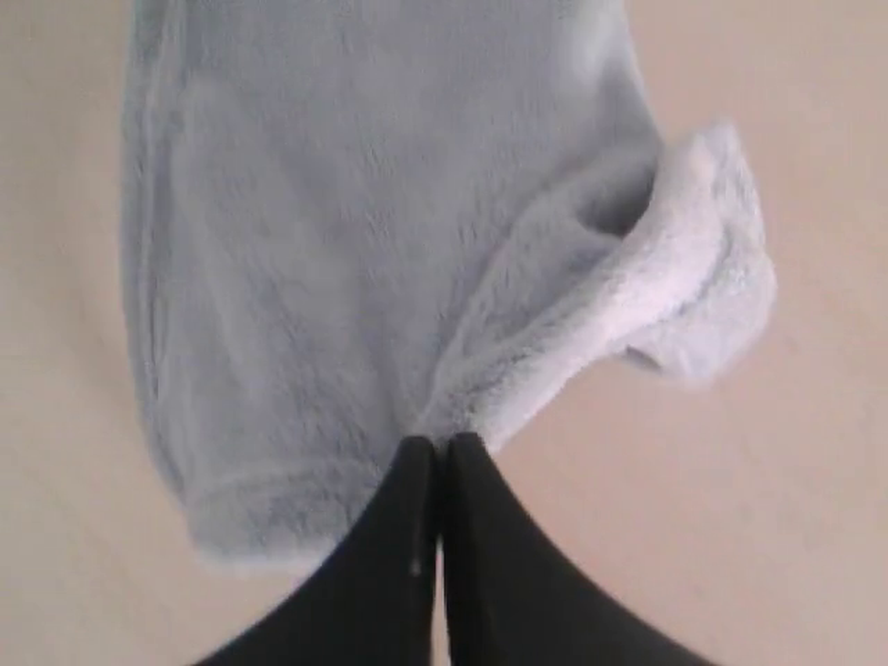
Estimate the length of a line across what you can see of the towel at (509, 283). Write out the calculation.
Actual size ≈ 25.8 cm
Edge pixels: (124, 283), (773, 283)
Apparent size = 773 − 124 = 649 px
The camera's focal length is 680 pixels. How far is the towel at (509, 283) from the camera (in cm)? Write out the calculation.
Distance from the camera = focal length × actual size / apparent size = 680 × 25.8 / 649 = 27.0 cm
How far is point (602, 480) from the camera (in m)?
0.271
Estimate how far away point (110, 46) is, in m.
0.303
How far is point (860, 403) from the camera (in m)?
0.273
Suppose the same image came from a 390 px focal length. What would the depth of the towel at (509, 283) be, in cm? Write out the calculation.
Distance from the camera = focal length × actual size / apparent size = 390 × 25.8 / 649 = 15.5 cm
